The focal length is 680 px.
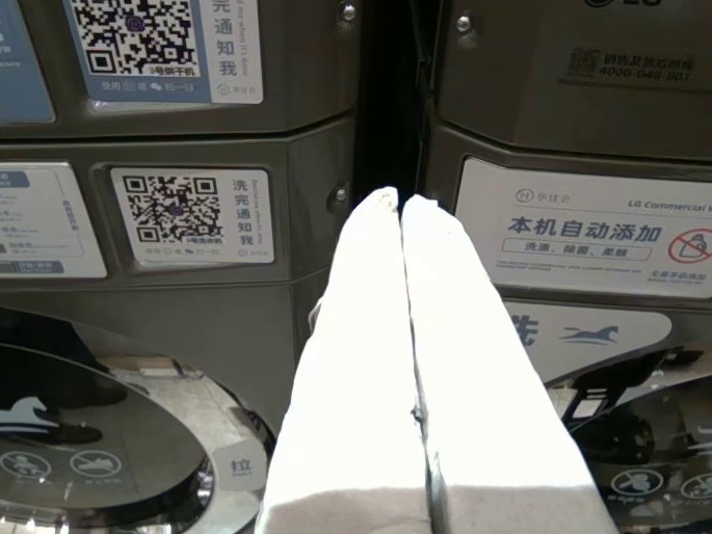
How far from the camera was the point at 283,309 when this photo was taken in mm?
538

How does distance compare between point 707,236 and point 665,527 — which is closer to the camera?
point 707,236

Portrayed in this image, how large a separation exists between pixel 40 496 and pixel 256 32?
0.642 metres

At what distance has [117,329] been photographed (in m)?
0.539

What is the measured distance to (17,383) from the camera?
62.9 centimetres

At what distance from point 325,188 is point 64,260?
7.45 inches

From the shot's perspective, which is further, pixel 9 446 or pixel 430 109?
pixel 9 446

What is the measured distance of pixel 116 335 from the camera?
56.2cm

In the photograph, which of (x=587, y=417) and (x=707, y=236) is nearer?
(x=707, y=236)

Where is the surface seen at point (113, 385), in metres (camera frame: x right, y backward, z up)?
(-0.224, -0.630, -0.110)

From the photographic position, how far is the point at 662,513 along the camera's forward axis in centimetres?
79.9

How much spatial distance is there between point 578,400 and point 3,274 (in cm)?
48.1

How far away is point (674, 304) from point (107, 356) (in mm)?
455

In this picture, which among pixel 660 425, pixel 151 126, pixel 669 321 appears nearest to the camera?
pixel 151 126

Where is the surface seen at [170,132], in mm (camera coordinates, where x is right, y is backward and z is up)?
(-109, -403, 80)

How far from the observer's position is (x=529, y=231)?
462mm

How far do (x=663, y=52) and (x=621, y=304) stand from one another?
207 millimetres

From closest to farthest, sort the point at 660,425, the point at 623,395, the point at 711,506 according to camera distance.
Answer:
the point at 623,395, the point at 660,425, the point at 711,506

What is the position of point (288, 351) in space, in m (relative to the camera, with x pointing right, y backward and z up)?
(-0.057, -0.584, -0.071)

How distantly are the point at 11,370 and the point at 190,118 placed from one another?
0.359m

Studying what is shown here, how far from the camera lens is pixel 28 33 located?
350mm

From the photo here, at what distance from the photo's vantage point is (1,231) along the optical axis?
451mm

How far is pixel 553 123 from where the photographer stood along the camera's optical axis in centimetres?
39.8
